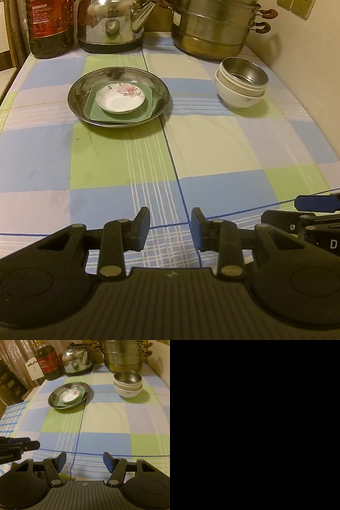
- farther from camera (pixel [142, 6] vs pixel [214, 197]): pixel [142, 6]
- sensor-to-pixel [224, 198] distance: 33 cm
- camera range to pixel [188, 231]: 30 cm
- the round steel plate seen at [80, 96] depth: 39 cm
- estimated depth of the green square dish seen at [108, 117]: 39 cm
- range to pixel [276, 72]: 63 cm
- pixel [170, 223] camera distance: 30 cm
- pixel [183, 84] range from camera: 49 cm
